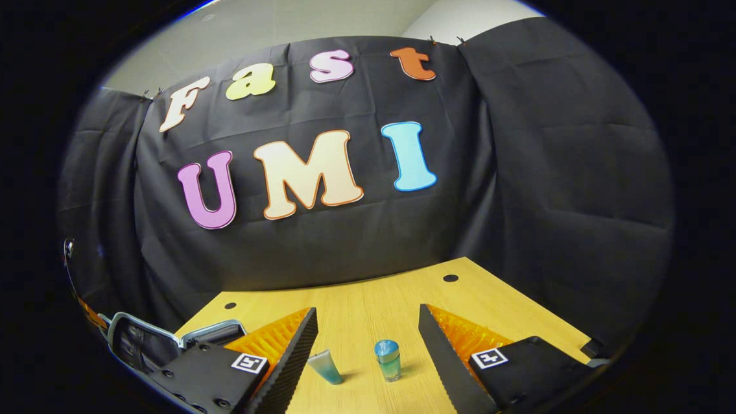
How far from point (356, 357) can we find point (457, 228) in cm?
70.2

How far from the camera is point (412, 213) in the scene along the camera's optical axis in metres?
0.787

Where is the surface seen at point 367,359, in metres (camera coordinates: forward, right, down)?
(0.347, -0.001, 0.387)

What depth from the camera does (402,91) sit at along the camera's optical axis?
2.604 ft

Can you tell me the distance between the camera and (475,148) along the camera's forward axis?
2.842 ft

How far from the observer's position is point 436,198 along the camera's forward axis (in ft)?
2.639

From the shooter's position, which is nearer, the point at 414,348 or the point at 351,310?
the point at 414,348

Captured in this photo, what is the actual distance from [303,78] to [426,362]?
3.858 ft

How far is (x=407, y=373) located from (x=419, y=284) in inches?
15.64

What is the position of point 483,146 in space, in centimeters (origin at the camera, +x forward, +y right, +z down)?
(86.9, 56.3, -34.6)

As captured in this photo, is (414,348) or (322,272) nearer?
(414,348)

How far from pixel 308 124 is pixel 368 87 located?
32.4 cm

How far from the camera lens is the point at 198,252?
0.668m

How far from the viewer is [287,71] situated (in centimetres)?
70.0

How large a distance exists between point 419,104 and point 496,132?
0.433m

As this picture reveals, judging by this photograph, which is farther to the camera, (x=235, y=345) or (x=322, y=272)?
(x=322, y=272)

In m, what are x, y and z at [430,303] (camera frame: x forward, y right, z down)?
(0.540, 0.190, 0.323)

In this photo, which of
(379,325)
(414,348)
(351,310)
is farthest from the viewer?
(351,310)

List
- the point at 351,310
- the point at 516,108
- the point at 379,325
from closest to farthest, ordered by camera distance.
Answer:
the point at 379,325 < the point at 351,310 < the point at 516,108

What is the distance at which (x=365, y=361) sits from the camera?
343mm

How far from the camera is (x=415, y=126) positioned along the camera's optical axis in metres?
0.799

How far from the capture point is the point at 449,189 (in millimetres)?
815

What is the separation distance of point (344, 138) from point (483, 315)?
2.660 ft
